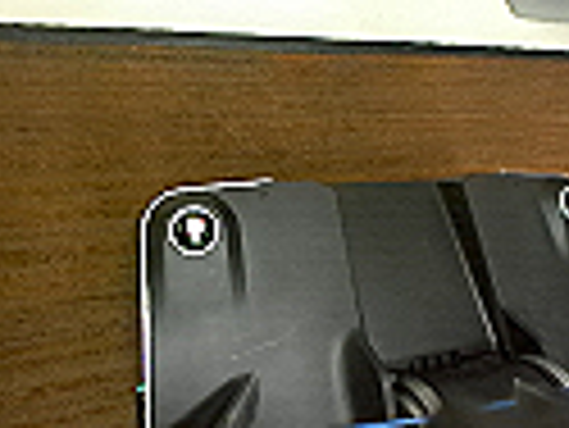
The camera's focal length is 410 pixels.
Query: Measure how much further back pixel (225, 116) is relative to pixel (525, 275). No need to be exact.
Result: Approximately 20 centimetres
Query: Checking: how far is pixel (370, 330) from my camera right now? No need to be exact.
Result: Approximately 49 centimetres
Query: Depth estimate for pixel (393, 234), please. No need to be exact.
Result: Approximately 55 centimetres
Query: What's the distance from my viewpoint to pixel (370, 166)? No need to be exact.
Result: Approximately 65 centimetres
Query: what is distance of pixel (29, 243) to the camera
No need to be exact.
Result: Approximately 61 centimetres
